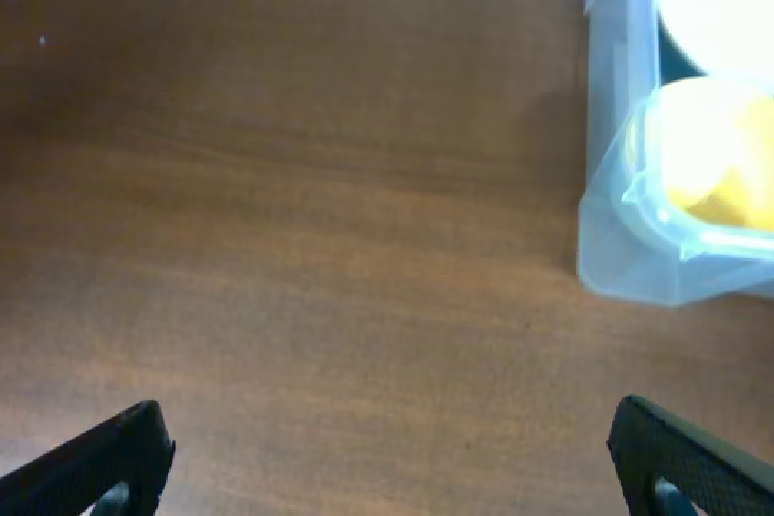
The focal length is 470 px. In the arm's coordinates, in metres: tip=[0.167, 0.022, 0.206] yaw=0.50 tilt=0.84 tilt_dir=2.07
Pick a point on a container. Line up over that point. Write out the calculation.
Container: pixel (670, 241)
Going straight down, the gripper lands at: (394, 441)
Error right in the image: about 0.137 m
Error up in the image: about 0.092 m
Image right, in the arm's axes = (cos(yaw), sin(yaw)) = (cos(0.50), sin(0.50)) = (0.878, 0.479)
Image up, in the arm's axes = (-sin(yaw), cos(yaw)) = (-0.479, 0.878)
Move = error right * image right + error up * image up = 0.137 * (0.878, 0.479) + 0.092 * (-0.479, 0.878) = (0.076, 0.146) m
Target = tip + move = (0.167, 0.022) + (0.076, 0.146) = (0.243, 0.168) m
Length of the move = sqrt(0.076^2 + 0.146^2) = 0.165 m
Lined up already (within 0.02 m)? 0.165 >= 0.02, so no
